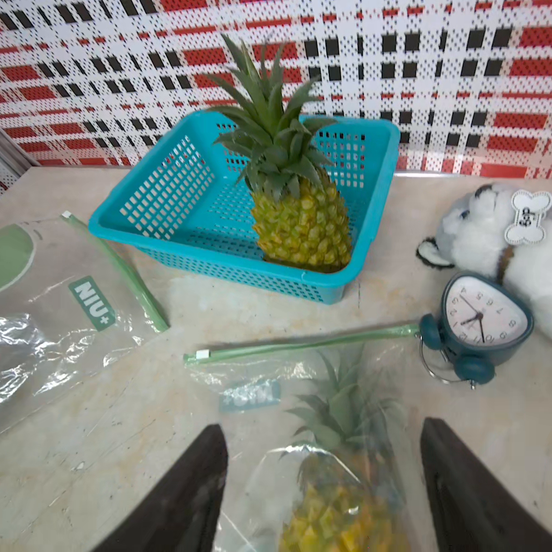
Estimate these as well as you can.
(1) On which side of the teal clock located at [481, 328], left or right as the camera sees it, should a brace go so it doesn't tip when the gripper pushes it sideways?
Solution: right
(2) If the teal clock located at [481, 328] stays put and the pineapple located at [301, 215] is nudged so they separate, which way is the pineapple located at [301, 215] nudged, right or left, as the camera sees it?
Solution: left
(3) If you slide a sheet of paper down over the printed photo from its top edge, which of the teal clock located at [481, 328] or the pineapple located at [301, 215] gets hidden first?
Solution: the pineapple
